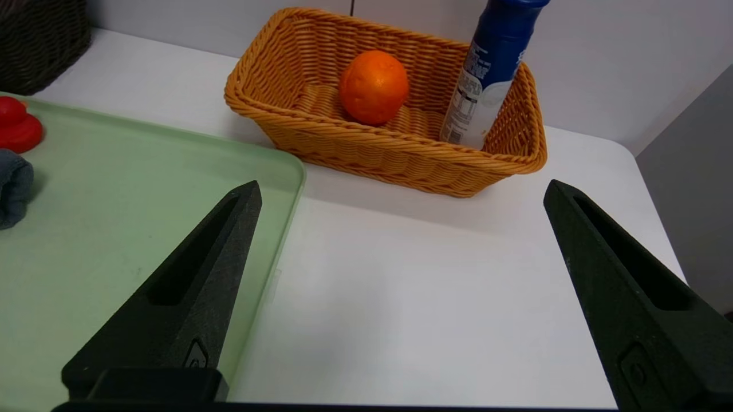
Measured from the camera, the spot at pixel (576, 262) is 0.10m away.
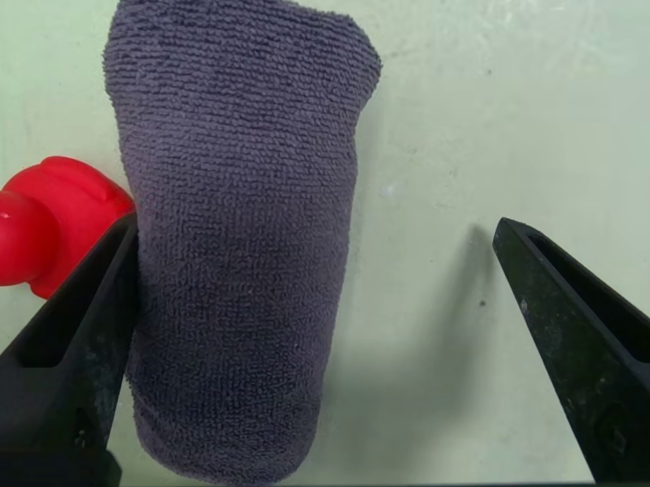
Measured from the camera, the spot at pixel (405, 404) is 0.15m away.
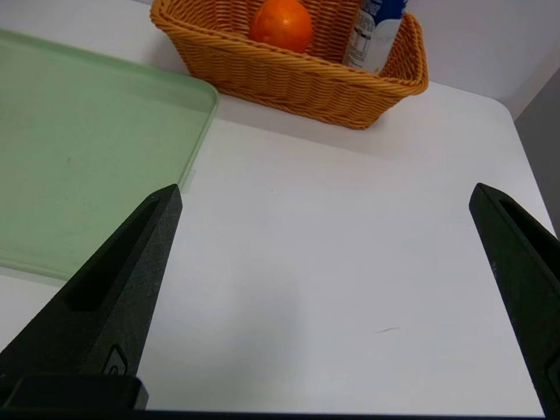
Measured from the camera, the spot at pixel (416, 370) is 0.29m away.
